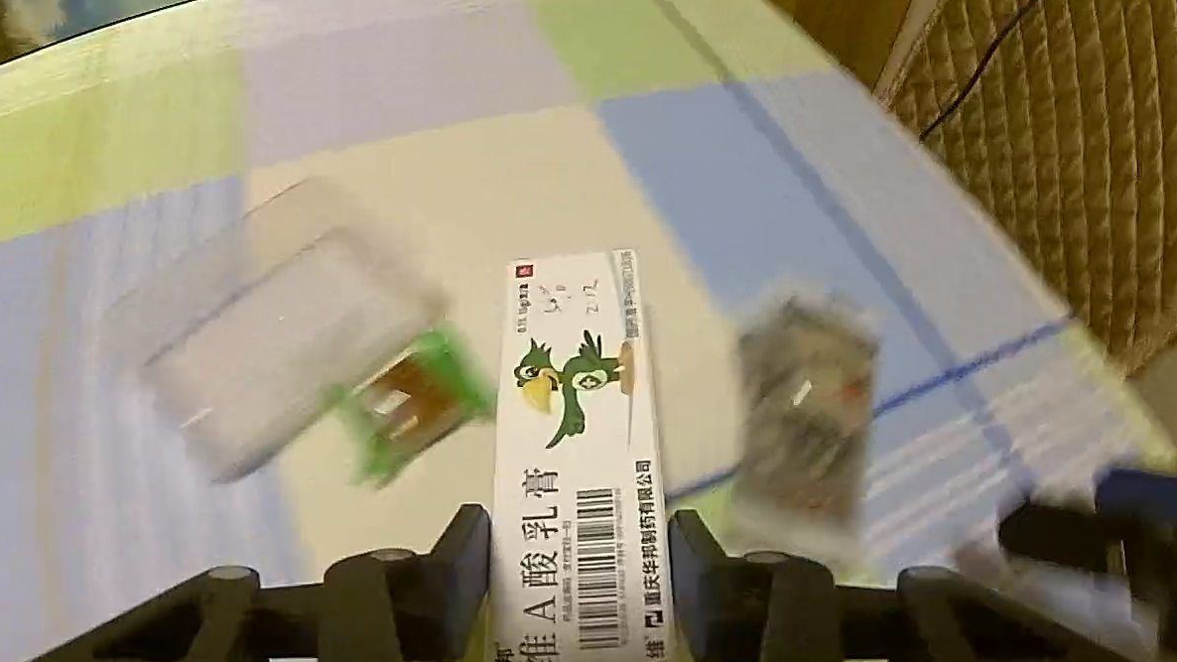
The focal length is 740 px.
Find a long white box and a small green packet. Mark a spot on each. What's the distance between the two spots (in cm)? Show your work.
Long white box: pixel (578, 470), depth ≈ 15.4 cm
Small green packet: pixel (414, 411), depth ≈ 20.0 cm
Difference in the image plane ≈ 4.6 cm
Depth difference = 20.0 - 15.4 = 4.6 cm
Distance = √(difference in the image plane² + depth difference²) = √(4.6² + 4.6²) = 6.5 cm
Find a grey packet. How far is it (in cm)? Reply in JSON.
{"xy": [811, 401], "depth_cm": 20.3}
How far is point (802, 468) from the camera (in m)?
0.211
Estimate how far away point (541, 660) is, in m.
0.124
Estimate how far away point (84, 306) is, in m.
0.212
